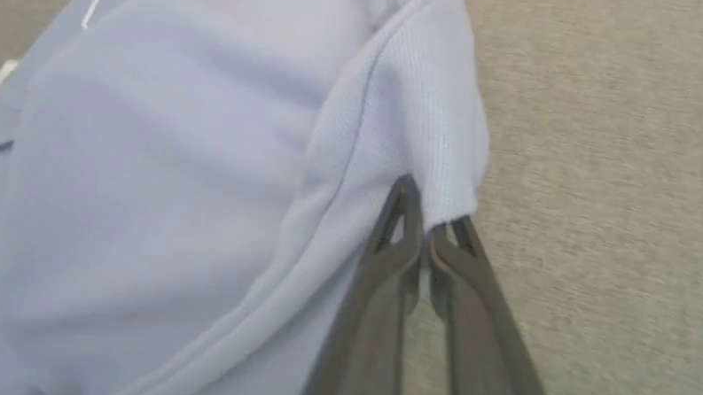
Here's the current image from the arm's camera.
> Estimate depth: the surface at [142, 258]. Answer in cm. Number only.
14.9
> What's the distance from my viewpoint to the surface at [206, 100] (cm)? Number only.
15.6
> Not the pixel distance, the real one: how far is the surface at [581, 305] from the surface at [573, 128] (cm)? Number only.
7.2
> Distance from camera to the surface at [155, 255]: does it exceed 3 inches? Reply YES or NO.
YES.
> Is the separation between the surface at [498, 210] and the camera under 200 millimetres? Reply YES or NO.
YES.
